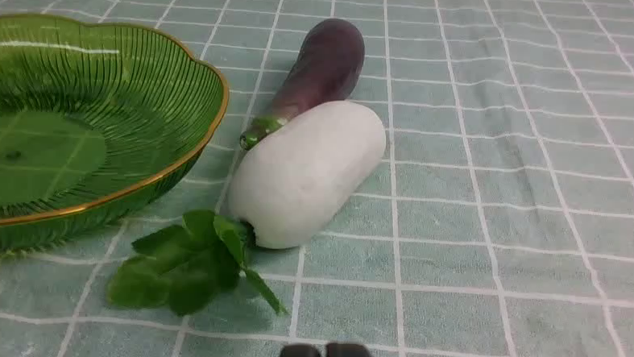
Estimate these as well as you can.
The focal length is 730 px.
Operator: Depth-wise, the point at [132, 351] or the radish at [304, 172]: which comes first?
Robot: The point at [132, 351], I think.
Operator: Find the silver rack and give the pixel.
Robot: I can't see the silver rack here.
